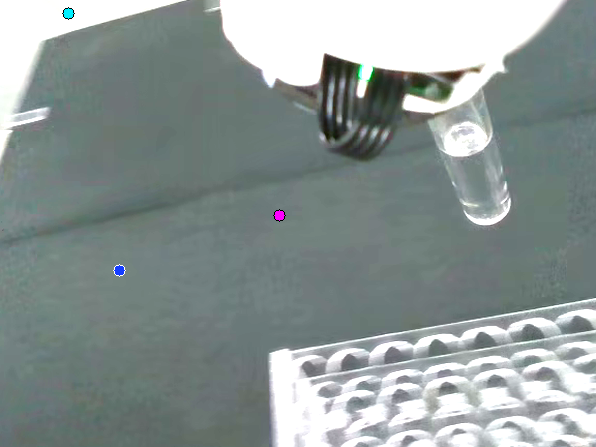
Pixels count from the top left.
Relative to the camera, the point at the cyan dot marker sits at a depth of 1052 millimetres.
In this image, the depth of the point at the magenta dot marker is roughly 519 millimetres.
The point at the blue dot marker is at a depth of 531 millimetres.
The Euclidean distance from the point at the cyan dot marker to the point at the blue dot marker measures 684 millimetres.
